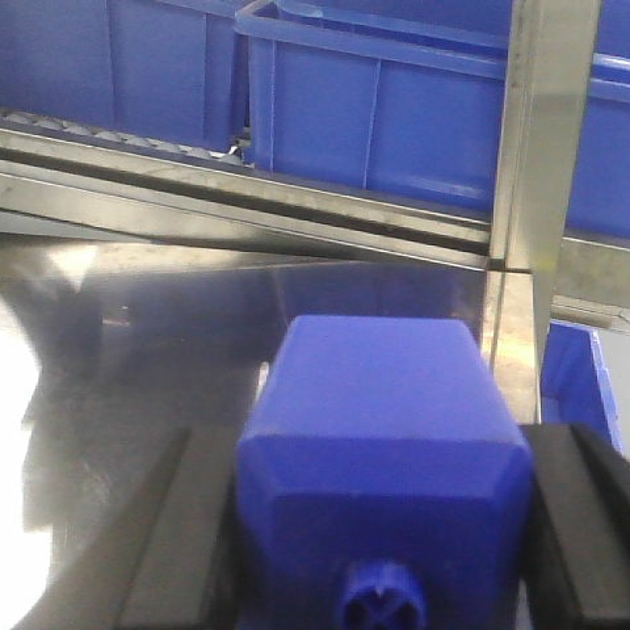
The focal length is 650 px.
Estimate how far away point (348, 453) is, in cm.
9.0
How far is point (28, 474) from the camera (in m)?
0.406
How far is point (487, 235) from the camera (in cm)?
64.2
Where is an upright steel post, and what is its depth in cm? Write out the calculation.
Location: (538, 158)
Opposite edges: (493, 201), (566, 212)
Span in pixels = sqrt((566 - 493)**2 + (212 - 201)**2) = 74 px
Real span ~ 6.6 cm
Depth = focal length * real span / span in pixels = 650 * 6.6 / 74 = 58.0 cm
